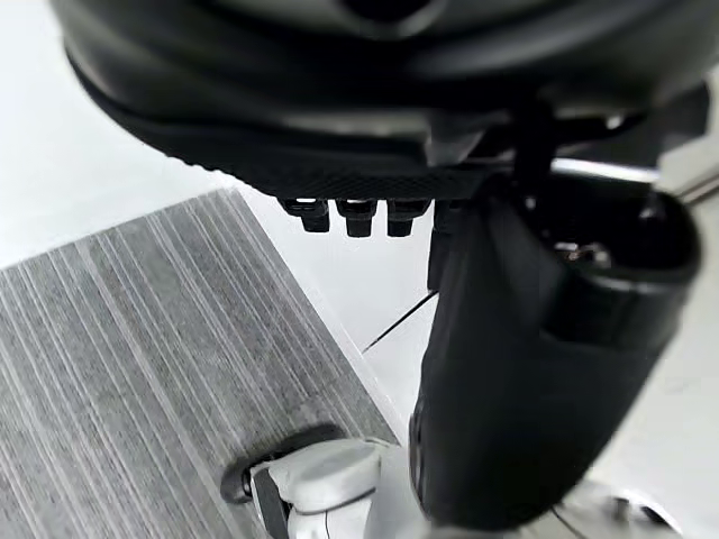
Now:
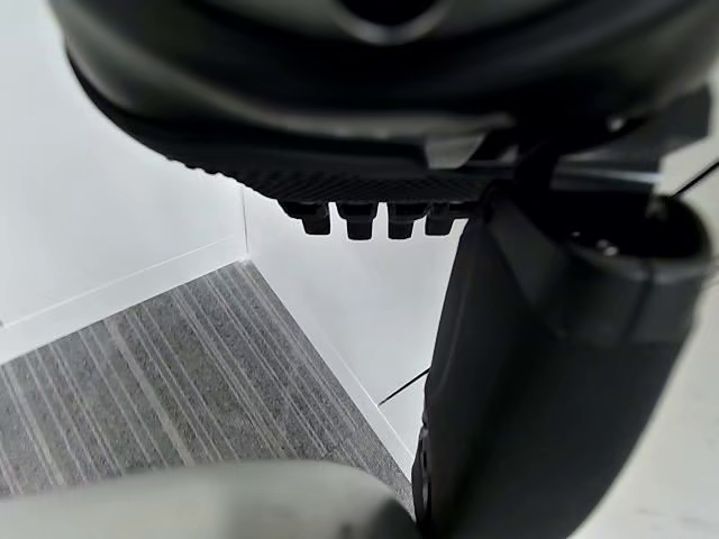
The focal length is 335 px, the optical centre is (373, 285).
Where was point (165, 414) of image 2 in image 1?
[138, 346]
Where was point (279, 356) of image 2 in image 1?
[262, 295]
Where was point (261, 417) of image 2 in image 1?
[239, 356]
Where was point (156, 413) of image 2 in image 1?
[128, 344]
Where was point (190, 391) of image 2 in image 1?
[164, 324]
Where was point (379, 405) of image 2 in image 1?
[363, 353]
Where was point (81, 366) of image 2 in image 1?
[50, 290]
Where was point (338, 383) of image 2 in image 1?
[325, 327]
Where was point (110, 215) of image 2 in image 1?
[56, 116]
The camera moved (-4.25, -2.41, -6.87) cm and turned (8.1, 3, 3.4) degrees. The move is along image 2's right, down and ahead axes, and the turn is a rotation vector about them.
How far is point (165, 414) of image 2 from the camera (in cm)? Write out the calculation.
Match in image 1: (138, 346)
Lens distortion: small
Corrected for the turn = (138, 346) rotated by (-8.1, -3, -3.4) degrees = (106, 416)
Disparity in x = 106 − 165 = -59 px
Pixels from centre = 106 − 373 = -267 px
Depth = (focal length × move right − pixels from centre × move ahead) / disparity = (335 × (-4.25) − (-267) × (-6.87)) / (-59) = (-1423.75 − 1834.29) / (-59) = -3258.04 / (-59) = 55.2 cm
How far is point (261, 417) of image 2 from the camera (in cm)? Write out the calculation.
Match in image 1: (239, 356)
Lens distortion: small
Corrected for the turn = (239, 356) rotated by (-8.1, -3, -3.4) degrees = (218, 419)
Disparity in x = 218 − 261 = -43 px
Pixels from centre = 218 − 373 = -155 px
Depth = (focal length × move right − pixels from centre × move ahead) / disparity = (335 × (-4.25) − (-155) × (-6.87)) / (-43) = (-1423.75 − 1064.85) / (-43) = -2488.6 / (-43) = 57.9 cm
